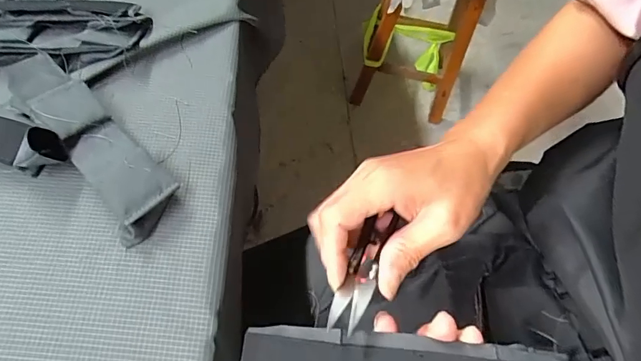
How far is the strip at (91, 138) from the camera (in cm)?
33.5
